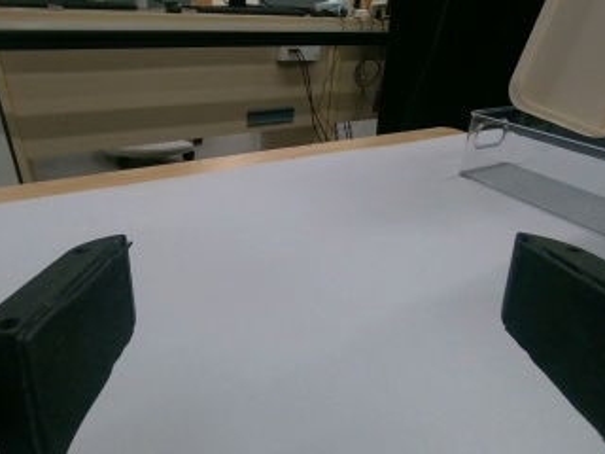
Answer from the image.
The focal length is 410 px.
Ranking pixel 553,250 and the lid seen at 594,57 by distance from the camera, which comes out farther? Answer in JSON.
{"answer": "lid seen at 594,57"}
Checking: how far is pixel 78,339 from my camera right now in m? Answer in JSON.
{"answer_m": 0.068}
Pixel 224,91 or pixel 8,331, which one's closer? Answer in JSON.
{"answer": "pixel 8,331"}
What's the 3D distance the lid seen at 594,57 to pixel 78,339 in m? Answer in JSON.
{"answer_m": 0.334}
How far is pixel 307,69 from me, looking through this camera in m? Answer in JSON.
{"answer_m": 1.620}
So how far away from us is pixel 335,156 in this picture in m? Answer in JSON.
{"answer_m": 0.531}
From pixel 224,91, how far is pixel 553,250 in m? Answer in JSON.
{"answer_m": 1.527}
